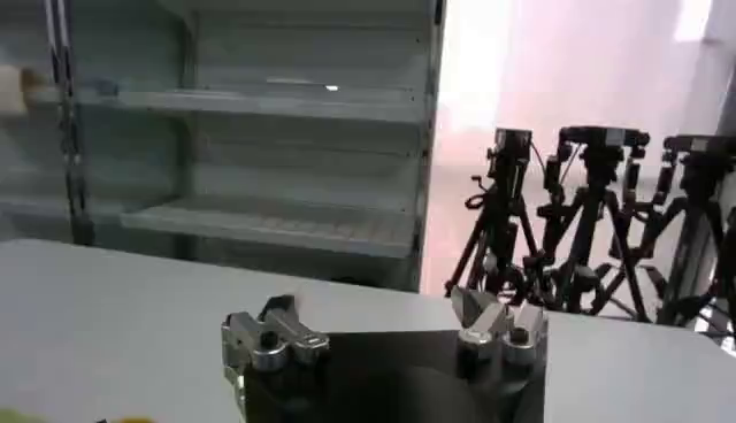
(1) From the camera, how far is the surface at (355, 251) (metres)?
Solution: 1.060
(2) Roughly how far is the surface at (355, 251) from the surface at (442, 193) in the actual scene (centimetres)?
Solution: 45.8
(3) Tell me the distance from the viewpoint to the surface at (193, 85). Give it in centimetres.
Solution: 143.7
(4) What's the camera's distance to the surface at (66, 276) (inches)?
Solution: 23.0
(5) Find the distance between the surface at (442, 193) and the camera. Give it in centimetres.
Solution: 136.2
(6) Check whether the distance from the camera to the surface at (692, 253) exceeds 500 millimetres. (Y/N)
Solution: Y.
